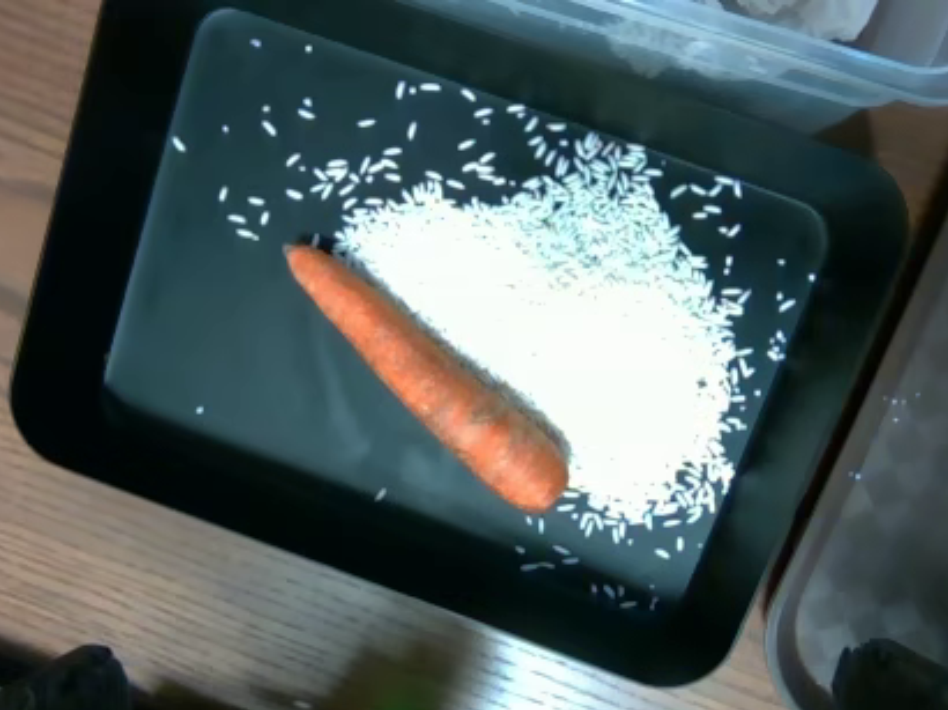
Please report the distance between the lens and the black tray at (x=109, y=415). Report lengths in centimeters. 30
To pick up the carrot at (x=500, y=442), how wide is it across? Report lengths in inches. 1
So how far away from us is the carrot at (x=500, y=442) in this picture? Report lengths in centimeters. 27
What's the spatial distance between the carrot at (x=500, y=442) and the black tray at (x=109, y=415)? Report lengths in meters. 0.16
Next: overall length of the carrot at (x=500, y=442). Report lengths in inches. 5
